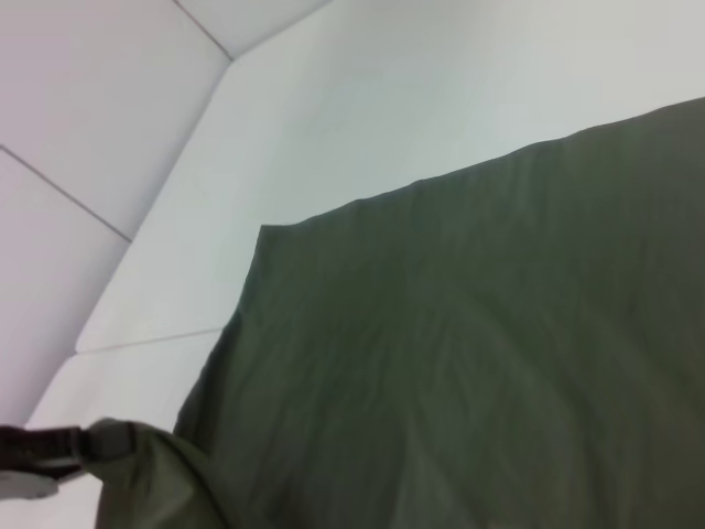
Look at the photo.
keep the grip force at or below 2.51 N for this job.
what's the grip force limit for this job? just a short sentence the grip force limit is 2.51 N.
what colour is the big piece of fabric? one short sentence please it's dark green.
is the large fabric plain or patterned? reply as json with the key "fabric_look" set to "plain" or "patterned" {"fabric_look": "plain"}
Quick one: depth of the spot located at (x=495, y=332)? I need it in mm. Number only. 433
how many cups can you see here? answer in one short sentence there are no cups in view.
